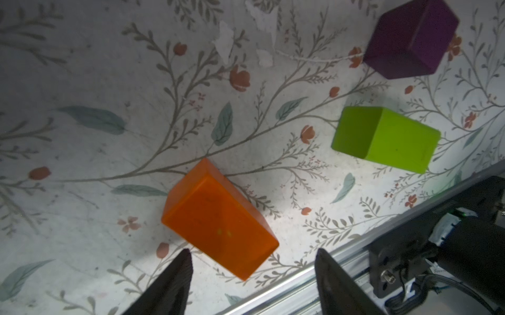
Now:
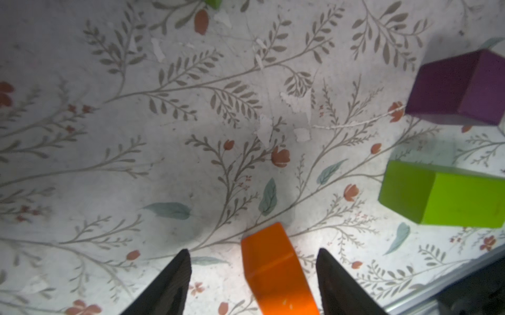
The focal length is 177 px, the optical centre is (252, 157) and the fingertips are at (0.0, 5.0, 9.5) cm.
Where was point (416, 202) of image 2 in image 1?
[363, 140]
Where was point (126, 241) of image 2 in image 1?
[29, 153]
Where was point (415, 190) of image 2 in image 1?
[364, 128]
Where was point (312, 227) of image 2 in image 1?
[267, 166]
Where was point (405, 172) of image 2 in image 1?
[357, 114]
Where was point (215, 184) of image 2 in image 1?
[160, 96]
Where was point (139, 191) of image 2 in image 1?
[51, 84]
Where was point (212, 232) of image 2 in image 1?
[153, 157]
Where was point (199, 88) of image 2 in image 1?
out of view
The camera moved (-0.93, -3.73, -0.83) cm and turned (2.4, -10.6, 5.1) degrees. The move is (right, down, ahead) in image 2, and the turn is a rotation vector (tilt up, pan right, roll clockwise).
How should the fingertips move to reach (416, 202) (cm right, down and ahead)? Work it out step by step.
Match in image 1: (363, 140)
Lens distortion: small
Without the rotation = (363, 140) rotated by (-2.4, 10.6, -5.1) degrees = (412, 133)
Shift in y = 133 − 202 = -69 px
Pixels from centre = 133 − 157 = -24 px
Depth = (focal length × move down − pixels from centre × move ahead) ÷ shift = (177 × (-3.73) − (-24) × (-0.83)) ÷ (-69) = (-660.21 − 19.92) ÷ (-69) = -680.13 ÷ (-69) = 9.9 cm
Right of the camera = (x − centre x) × depth ÷ focal length = (416 − 252) × 9.9 ÷ 177 = 9.2 cm
Down from the camera = (y − centre y) × depth ÷ focal length = (202 − 157) × 9.9 ÷ 177 = 2.5 cm
From the fingertips = (right, down, depth) − fingertips = (9.2, 2.5, 9.9) − (0.0, 5.0, 9.5) = (9.2, -2.5, 0.4) cm
Would the fingertips close on that exact spot? no
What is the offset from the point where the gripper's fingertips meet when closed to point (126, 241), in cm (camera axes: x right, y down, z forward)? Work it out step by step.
Match in image 1: (29, 153)
Lens distortion: small
Without the rotation = (29, 153) rotated by (-2.4, 10.6, -5.1) degrees = (99, 176)
Shift in y = 176 − 241 = -65 px
Pixels from centre = 176 − 157 = 19 px
Depth = (focal length × move down − pixels from centre × move ahead) ÷ shift = (177 × (-3.73) − 19 × (-0.83)) ÷ (-65) = (-660.21 − (-15.77)) ÷ (-65) = -644.44 ÷ (-65) = 9.9 cm
Right of the camera ≈ -7.1 cm
Down from the camera ≈ 4.4 cm
From the fingertips = (right, down, depth) − fingertips = (-7.1, 4.4, 9.9) − (0.0, 5.0, 9.5) = (-7.1, -0.6, 0.4) cm
Would the fingertips close on that exact spot? no
